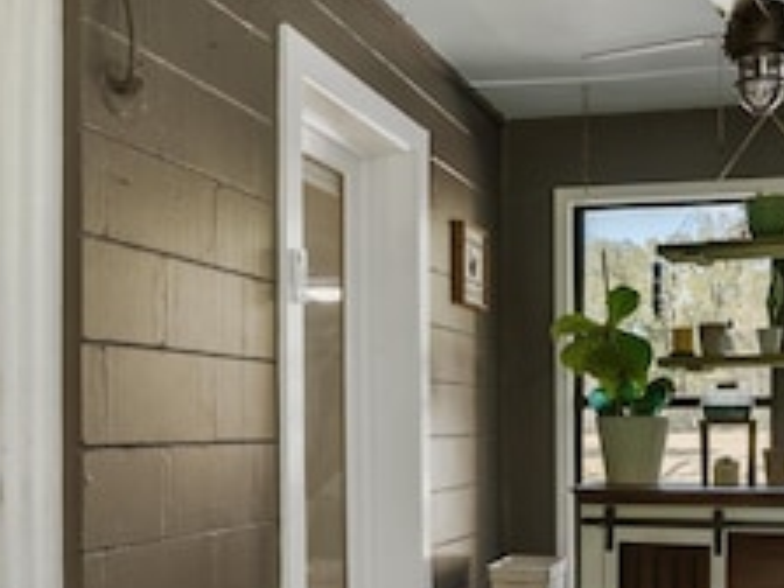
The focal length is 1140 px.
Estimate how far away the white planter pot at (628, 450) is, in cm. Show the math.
Edges: (631, 413), (631, 487)
Real size ≈ 28.0 cm
Size in pixels = 487 - 413 = 74 px
Depth = focal length × real size / size in pixels = 1140 × 28.0 / 74 = 431.4 cm
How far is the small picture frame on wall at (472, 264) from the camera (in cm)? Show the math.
Edges: (468, 219), (470, 310)
Real size ≈ 35.5 cm
Size in pixels = √((470 - 468)² + (310 - 219)²) = 91 px
Depth = focal length × real size / size in pixels = 1140 × 35.5 / 91 = 444.7 cm
